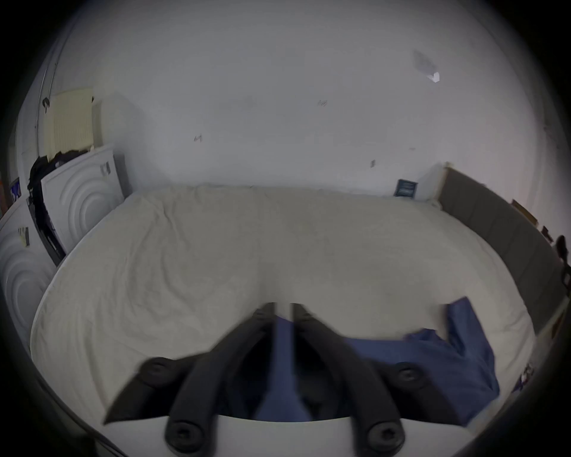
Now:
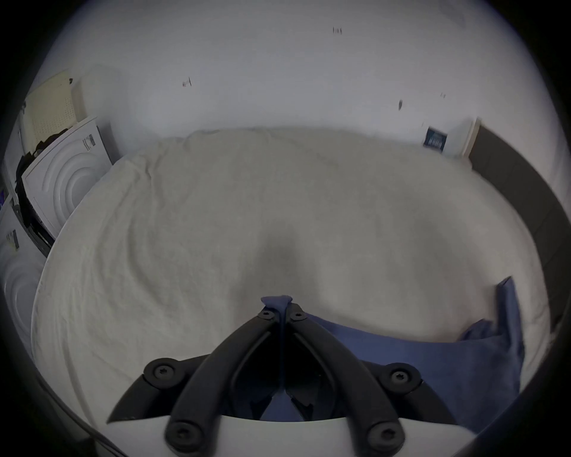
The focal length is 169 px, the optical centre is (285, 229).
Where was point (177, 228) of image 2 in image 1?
[203, 265]
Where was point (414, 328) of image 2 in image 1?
[356, 328]
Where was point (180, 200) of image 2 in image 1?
[201, 245]
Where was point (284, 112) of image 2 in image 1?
[276, 173]
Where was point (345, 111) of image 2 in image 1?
[326, 172]
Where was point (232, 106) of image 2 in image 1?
[234, 164]
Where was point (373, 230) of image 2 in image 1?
[331, 271]
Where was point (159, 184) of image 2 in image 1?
[181, 229]
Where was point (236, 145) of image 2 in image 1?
[239, 203]
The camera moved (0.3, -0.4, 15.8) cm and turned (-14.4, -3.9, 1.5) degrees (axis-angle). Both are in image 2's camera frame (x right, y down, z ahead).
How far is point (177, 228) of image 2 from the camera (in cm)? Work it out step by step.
Same point in image 1: (203, 265)
Lens distortion: too large to triangulate
Depth by eye ~ 23.9 cm
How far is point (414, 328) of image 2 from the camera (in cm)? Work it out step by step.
Same point in image 1: (356, 328)
Lens distortion: too large to triangulate
Depth by eye ~ 14.2 cm
